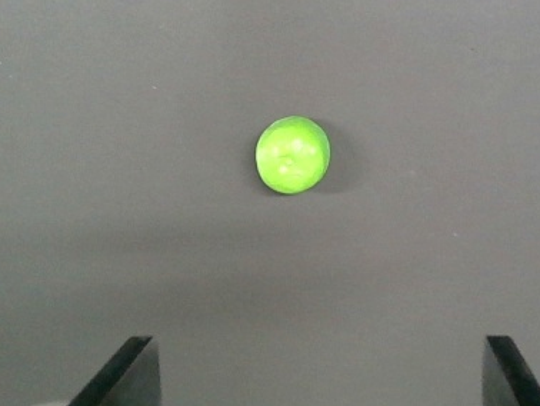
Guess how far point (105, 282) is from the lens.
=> 0.674 meters, roughly.
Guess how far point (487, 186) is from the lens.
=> 0.584 meters, roughly.
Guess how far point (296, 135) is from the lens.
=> 0.538 meters, roughly.
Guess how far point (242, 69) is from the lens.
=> 0.587 meters, roughly.
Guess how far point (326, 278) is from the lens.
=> 0.638 meters, roughly.
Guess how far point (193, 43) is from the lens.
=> 0.587 meters, roughly.
